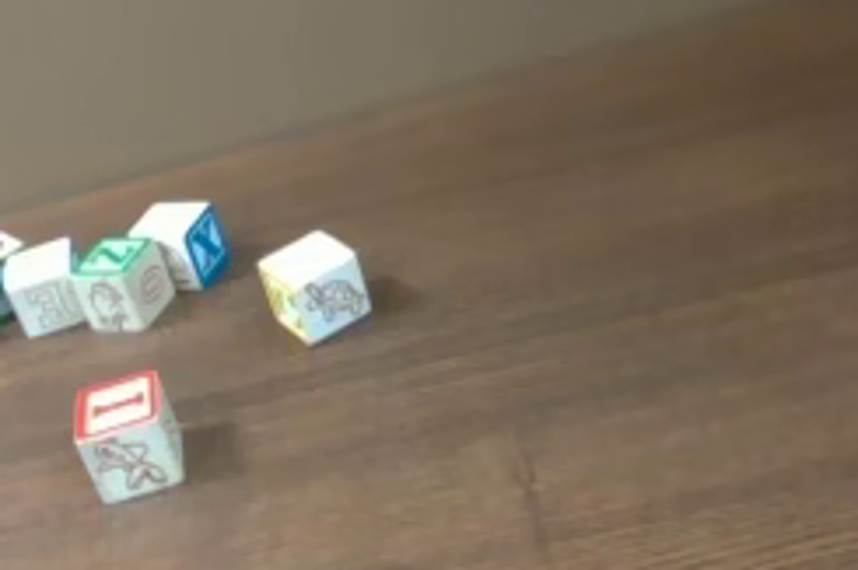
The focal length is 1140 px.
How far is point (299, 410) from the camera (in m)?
0.418
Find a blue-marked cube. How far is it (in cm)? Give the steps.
Location: (176, 225)
Opposite edges: (157, 203), (219, 274)
Apparent size = sqrt((219 - 157)**2 + (274 - 203)**2) = 94 px
Physical size ~ 4.3 cm
Distance from the camera = focal length * physical size / apparent size = 1140 * 4.3 / 94 = 52.1 cm
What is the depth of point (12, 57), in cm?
59.9
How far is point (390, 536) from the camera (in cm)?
35.2
